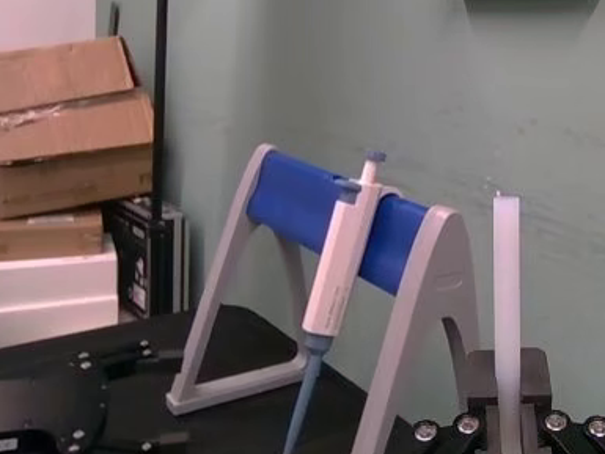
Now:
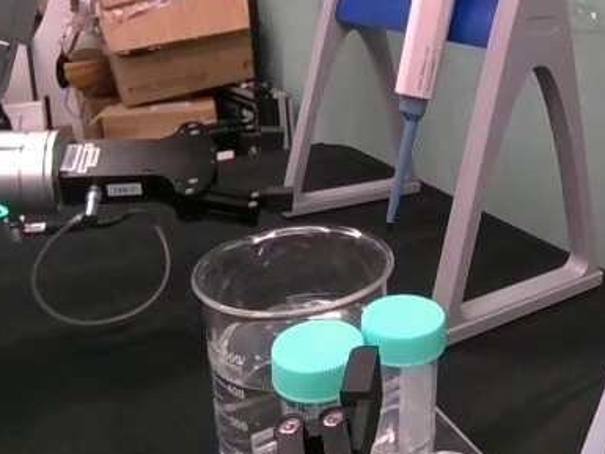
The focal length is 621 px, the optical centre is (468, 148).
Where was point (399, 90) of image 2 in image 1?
[307, 326]
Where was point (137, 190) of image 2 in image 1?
[11, 446]
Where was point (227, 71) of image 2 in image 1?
[120, 184]
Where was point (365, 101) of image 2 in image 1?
[267, 233]
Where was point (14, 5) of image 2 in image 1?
out of view
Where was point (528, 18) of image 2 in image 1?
[436, 277]
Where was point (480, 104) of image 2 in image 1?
[385, 356]
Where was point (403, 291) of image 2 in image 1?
out of view
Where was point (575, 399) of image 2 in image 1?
out of view
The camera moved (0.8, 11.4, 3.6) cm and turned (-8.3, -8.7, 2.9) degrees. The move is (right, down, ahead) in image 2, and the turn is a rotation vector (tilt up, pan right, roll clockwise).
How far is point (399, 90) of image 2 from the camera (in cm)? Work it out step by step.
Same point in image 1: (307, 326)
Lens distortion: small
With the camera's turn undone = (307, 326) rotated by (8.3, 8.7, -2.9) degrees = (414, 234)
Shift in y = 234 − 90 = 144 px
Pixels from centre = 234 − 148 = 86 px
Depth = (focal length × move down − pixels from centre × move ahead) / shift = (621 × 11.4 − 86 × 3.6) / 144 = (7079.4 − 309.6) / 144 = 6769.8 / 144 = 47.0 cm
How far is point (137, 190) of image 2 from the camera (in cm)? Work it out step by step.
Same point in image 1: (11, 446)
Lens distortion: small
With the camera's turn undone = (11, 446) rotated by (8.3, 8.7, -2.9) degrees = (173, 339)
Shift in y = 339 − 190 = 149 px
Pixels from centre = 339 − 148 = 191 px
Depth = (focal length × move down − pixels from centre × move ahead) / shift = (621 × 11.4 − 191 × 3.6) / 149 = (7079.4 − 687.6) / 149 = 6391.8 / 149 = 42.9 cm
